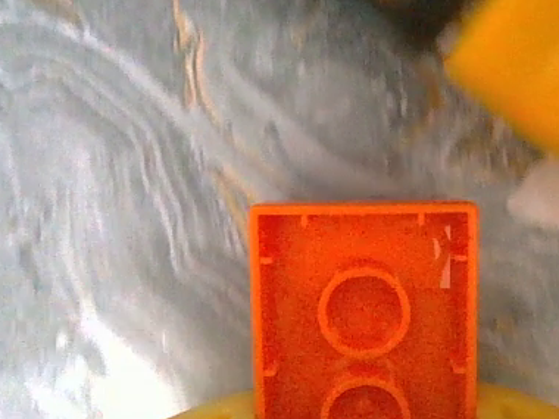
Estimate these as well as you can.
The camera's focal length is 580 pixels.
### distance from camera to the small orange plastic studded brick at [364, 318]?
3 inches

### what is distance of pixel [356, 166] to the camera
4 inches

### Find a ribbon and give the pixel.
ribbon not found

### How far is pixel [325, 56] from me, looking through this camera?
4 inches

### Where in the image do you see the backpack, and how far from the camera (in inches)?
not in this picture

